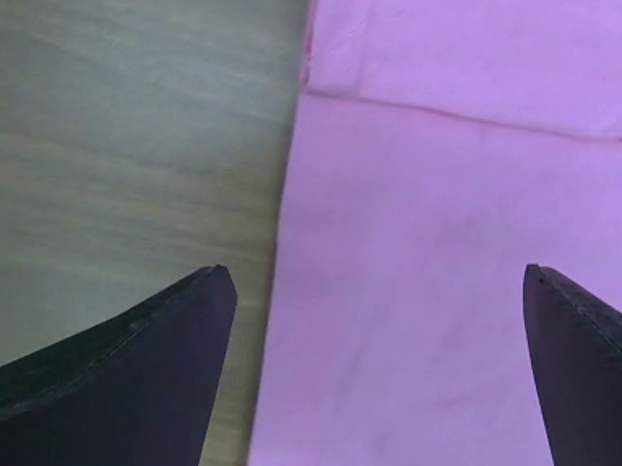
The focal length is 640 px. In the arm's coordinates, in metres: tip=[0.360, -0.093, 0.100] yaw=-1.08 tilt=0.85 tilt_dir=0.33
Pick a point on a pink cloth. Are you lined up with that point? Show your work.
Pink cloth: at (590, 64)
Going straight down, the gripper lands at: (346, 243)
Error right in the picture ~ 0.092 m
Error up in the picture ~ 0.066 m
Picture right, in the arm's axes = (cos(yaw), sin(yaw)) = (cos(-1.08), sin(-1.08)) = (0.471, -0.882)
Picture up, in the arm's axes = (-sin(yaw), cos(yaw)) = (0.882, 0.471)
Move = error right * picture right + error up * picture up = 0.092 * (0.471, -0.882) + 0.066 * (0.882, 0.471) = (0.102, -0.050) m
Goal = tip + move = (0.360, -0.093) + (0.102, -0.050) = (0.462, -0.143) m
Distance to move = sqrt(0.102**2 + (-0.050)**2) = 0.114 m
Lined up (within 0.02 m)? 0.114 >= 0.02, so no
